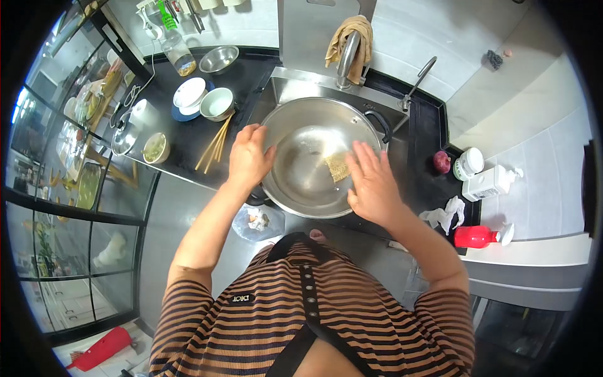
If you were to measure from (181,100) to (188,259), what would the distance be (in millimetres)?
617

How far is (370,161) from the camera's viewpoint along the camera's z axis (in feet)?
1.089

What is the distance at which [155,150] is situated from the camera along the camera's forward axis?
524 millimetres

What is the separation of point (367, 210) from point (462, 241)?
0.468 m

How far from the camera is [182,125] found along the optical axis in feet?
1.946

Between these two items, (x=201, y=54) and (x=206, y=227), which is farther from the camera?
(x=201, y=54)

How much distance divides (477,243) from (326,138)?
1.901ft

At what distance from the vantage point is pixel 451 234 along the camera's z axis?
52.6cm

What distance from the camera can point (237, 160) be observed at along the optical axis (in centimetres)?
31.4

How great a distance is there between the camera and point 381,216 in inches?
11.65

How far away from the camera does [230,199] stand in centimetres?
29.6

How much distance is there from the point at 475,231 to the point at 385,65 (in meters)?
0.654

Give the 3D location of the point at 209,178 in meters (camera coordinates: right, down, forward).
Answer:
(-0.296, -0.035, 0.576)

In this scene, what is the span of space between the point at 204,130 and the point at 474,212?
41.11 inches

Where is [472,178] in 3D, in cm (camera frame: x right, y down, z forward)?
(61.2, -3.8, 49.7)

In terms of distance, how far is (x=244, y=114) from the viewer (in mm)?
600

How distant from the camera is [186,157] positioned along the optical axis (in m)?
0.574

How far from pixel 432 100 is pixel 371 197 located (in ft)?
2.081

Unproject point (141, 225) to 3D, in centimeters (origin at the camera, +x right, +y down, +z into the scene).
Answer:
(-131.5, 29.5, 116.4)
